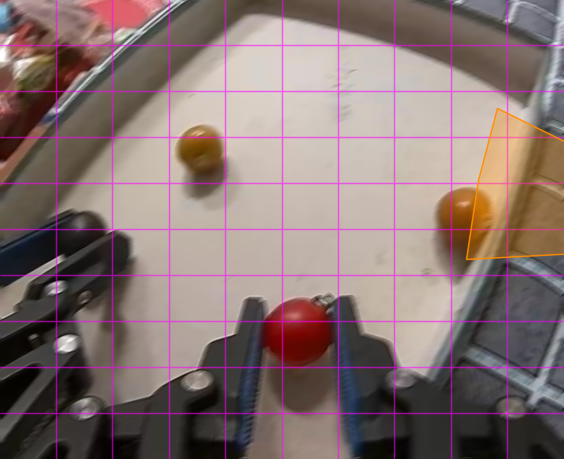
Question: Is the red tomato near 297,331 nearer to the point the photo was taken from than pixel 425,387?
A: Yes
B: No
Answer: B: No

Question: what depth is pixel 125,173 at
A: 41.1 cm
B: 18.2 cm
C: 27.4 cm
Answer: B: 18.2 cm

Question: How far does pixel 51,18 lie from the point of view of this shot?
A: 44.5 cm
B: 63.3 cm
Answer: A: 44.5 cm

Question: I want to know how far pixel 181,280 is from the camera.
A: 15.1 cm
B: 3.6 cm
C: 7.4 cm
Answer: A: 15.1 cm

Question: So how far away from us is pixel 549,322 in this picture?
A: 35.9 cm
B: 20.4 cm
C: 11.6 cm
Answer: C: 11.6 cm

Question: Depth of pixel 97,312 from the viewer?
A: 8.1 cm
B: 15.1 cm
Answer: B: 15.1 cm

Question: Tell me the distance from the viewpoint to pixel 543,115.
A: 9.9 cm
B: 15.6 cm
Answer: B: 15.6 cm

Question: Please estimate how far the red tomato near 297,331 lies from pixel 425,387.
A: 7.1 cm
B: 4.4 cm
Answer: B: 4.4 cm

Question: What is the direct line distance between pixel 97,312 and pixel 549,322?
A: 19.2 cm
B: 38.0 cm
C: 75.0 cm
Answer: A: 19.2 cm

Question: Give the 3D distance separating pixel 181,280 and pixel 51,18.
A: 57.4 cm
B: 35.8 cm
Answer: A: 57.4 cm

